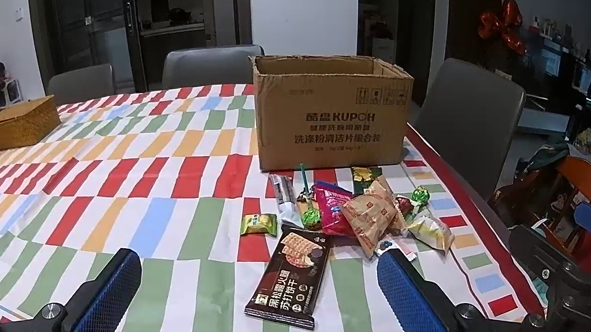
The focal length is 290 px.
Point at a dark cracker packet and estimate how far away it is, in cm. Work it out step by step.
Pixel: (291, 277)
Endpoints: (265, 269), (322, 282)
Span in the image = √((322 − 265)² + (282 − 269)²) = 58 px
Actual span ≈ 5.6 cm
Distance = focal length × actual span / span in the image = 290 × 5.6 / 58 = 28.0 cm
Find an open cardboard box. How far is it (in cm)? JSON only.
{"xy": [333, 114], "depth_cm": 38.4}
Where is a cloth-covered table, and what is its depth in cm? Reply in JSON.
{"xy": [169, 188], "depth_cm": 41.1}
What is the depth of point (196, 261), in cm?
29.5
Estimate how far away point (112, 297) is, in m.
0.078
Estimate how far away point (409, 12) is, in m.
2.743
